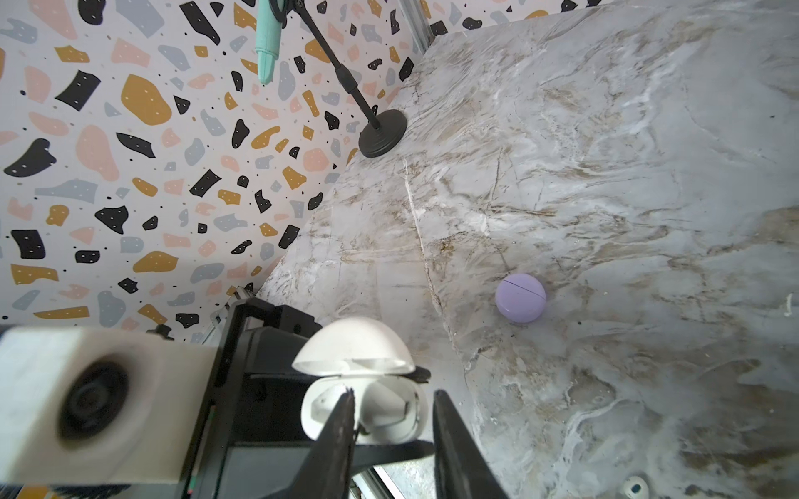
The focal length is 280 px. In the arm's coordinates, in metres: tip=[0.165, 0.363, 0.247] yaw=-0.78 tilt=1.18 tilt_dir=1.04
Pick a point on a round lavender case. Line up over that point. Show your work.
Round lavender case: at (520, 297)
Where the gripper would land: (397, 408)
Gap right in the image: about 0.036 m
Gap up in the image: about 0.117 m
Image right, in the arm's axes = (cos(yaw), sin(yaw)) = (cos(-0.78), sin(-0.78)) = (0.711, -0.703)
Image up, in the arm's axes = (-sin(yaw), cos(yaw)) = (0.703, 0.711)
Move = gap right * image right + gap up * image up = 0.036 * (0.711, -0.703) + 0.117 * (0.703, 0.711) = (0.108, 0.058) m
New position = tip + move = (0.165, 0.363) + (0.108, 0.058) = (0.273, 0.421) m
Length of the move = sqrt(0.108^2 + 0.058^2) = 0.123 m
Lined up before the move (within 0.02 m)? 0.123 >= 0.02, so no
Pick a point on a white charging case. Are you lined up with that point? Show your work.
White charging case: at (356, 352)
Where the gripper would land: (397, 408)
Gap right in the image: about -0.009 m
Gap up in the image: about 0.016 m
Image right, in the arm's axes = (cos(yaw), sin(yaw)) = (cos(-0.78), sin(-0.78)) = (0.711, -0.703)
Image up, in the arm's axes = (-sin(yaw), cos(yaw)) = (0.703, 0.711)
Move = gap right * image right + gap up * image up = -0.009 * (0.711, -0.703) + 0.016 * (0.703, 0.711) = (0.005, 0.018) m
New position = tip + move = (0.165, 0.363) + (0.005, 0.018) = (0.170, 0.381) m
Length of the move = sqrt(0.005^2 + 0.018^2) = 0.019 m
Lined up (within 0.02 m)? 0.019 < 0.02, so yes
